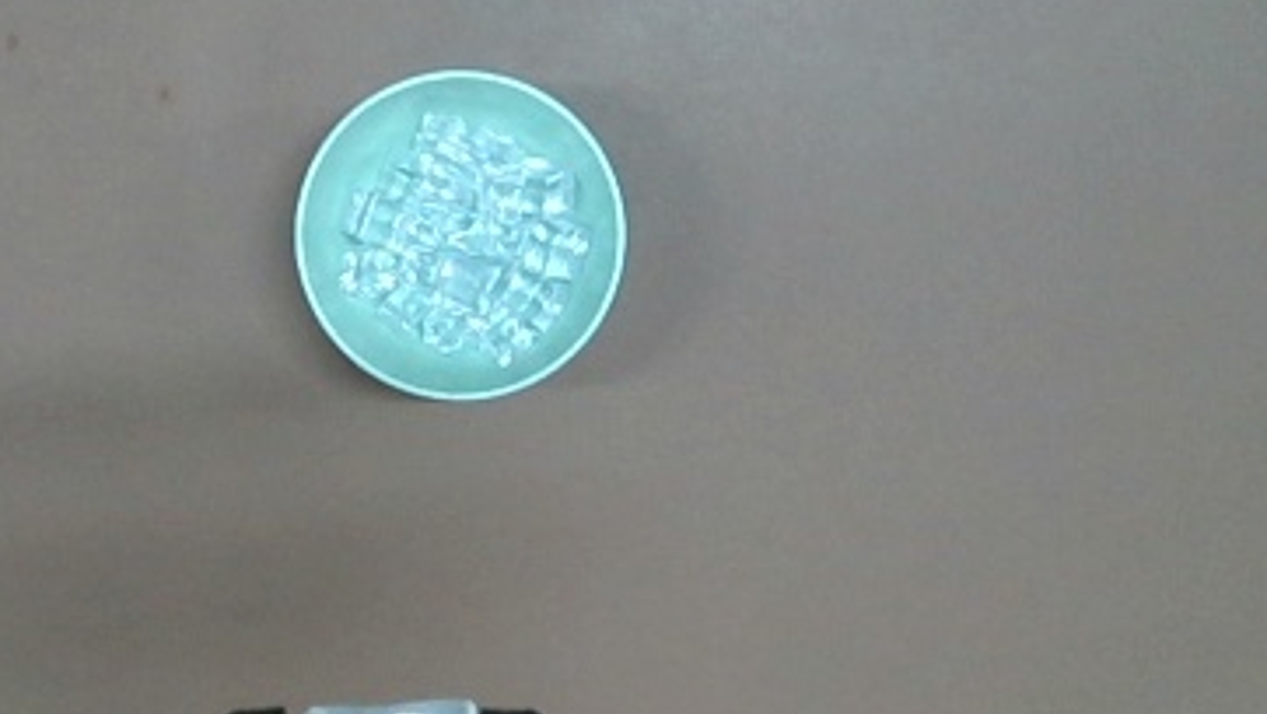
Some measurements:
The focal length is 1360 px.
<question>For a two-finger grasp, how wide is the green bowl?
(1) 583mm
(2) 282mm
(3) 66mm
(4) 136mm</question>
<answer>4</answer>
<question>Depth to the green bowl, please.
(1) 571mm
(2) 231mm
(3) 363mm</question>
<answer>1</answer>
